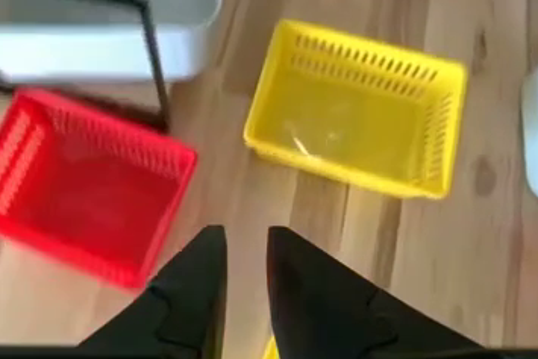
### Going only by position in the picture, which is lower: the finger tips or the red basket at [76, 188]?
the finger tips

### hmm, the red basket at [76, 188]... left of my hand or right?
left

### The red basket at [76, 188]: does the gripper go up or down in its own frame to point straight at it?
down

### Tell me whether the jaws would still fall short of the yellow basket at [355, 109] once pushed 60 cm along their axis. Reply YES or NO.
NO

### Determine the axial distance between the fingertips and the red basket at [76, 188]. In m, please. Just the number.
0.285

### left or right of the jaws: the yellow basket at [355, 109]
right

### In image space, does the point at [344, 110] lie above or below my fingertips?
above

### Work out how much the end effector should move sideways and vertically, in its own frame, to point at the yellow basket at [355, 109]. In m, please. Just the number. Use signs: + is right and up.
(0.116, -0.046)

